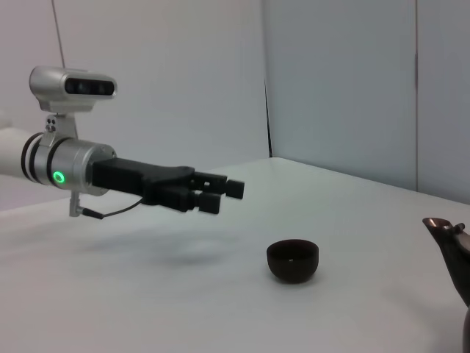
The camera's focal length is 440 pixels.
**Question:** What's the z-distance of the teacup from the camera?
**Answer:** 451 mm.

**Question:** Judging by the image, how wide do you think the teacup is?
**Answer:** 48 mm.

